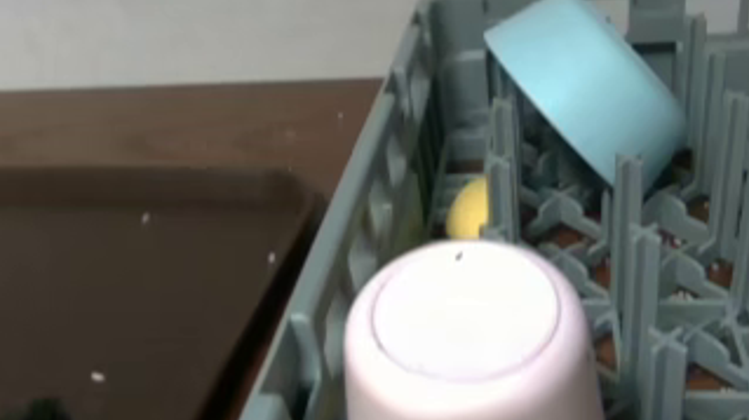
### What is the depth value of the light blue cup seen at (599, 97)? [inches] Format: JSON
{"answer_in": 13.6}

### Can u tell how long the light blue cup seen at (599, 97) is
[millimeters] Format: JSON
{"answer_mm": 100}

